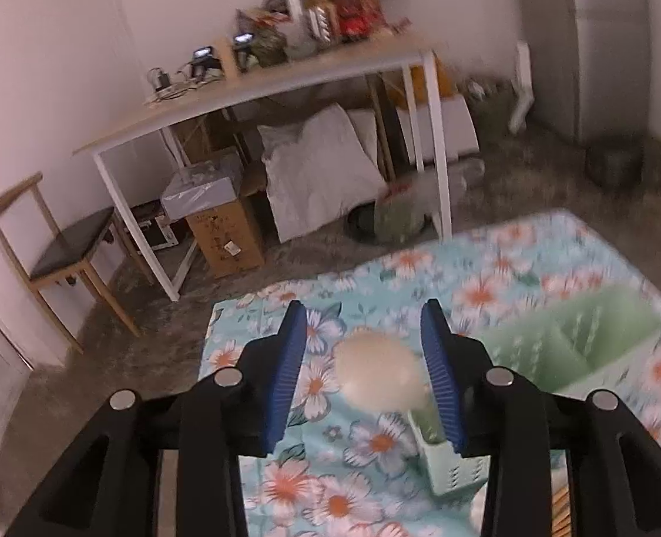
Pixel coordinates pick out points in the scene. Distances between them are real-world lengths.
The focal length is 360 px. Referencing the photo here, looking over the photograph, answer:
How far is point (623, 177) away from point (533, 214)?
19.64 inches

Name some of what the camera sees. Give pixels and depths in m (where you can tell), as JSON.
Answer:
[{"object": "larger green utensil holder", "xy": [586, 341], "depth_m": 0.231}, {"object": "flowered tablecloth", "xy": [363, 511], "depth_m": 0.249}, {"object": "cream spoon", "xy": [376, 368], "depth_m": 0.222}, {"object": "cluttered white desk", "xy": [268, 89], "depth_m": 0.879}, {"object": "grey fridge", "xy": [586, 6], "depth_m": 1.070}, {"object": "small green cup", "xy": [447, 459]}]

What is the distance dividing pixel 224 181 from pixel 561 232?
1106mm

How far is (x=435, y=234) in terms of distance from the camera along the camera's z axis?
1315 mm

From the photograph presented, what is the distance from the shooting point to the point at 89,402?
105.9 centimetres

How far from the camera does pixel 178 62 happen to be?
6.246 feet

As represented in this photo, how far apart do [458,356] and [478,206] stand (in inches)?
57.77

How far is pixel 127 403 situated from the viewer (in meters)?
0.07

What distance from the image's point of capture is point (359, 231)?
147.0 centimetres

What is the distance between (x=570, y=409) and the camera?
0.220 feet

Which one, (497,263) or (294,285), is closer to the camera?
(497,263)

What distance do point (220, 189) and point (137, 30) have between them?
163.1 centimetres

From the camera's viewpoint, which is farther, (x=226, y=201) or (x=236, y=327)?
(x=226, y=201)

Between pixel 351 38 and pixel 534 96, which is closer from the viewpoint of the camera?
pixel 351 38

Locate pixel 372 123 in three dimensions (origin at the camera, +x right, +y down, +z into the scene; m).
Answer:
(0.175, -0.626, 1.465)

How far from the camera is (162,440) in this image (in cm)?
7.1

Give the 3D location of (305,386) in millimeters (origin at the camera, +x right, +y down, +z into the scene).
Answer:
(-28, 125, 366)

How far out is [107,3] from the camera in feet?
4.99
